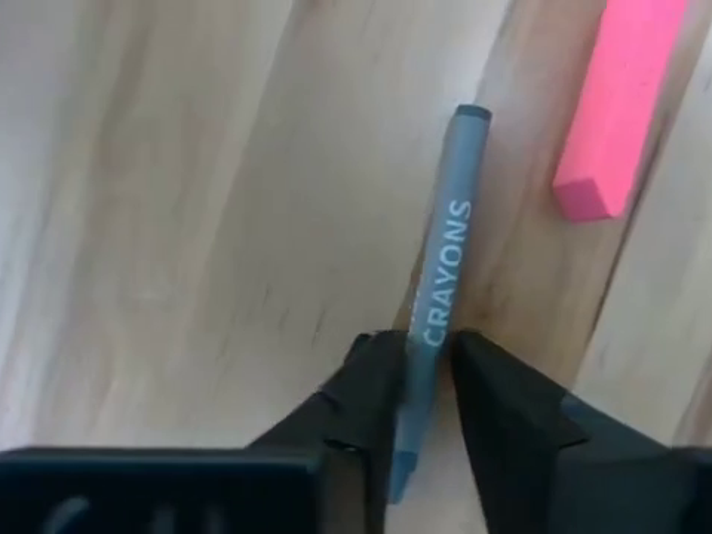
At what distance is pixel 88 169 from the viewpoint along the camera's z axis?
0.10m

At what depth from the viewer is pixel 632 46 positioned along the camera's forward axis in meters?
0.08

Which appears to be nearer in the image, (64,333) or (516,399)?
(516,399)

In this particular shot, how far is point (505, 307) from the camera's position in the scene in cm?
10.0

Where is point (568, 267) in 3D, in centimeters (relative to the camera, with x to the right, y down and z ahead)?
(4.5, 0.0, 9.9)

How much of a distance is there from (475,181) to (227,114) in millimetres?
53

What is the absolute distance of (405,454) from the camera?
0.09 m

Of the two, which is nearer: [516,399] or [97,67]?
[516,399]

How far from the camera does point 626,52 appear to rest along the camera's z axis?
83 millimetres

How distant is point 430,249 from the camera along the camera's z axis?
0.09 metres

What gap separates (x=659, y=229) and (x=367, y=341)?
0.218 feet

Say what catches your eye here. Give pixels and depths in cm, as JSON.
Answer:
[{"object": "pink eraser", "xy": [622, 103], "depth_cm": 8.2}, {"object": "grey-blue crayon", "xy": [450, 223], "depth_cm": 8.9}]

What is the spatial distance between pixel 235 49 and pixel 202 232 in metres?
0.04

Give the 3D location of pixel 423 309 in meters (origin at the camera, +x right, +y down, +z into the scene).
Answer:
(0.013, 0.008, 0.091)

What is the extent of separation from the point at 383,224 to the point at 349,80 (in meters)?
0.03

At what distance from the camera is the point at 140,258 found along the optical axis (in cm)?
10.6

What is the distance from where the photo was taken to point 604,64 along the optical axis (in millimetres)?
88
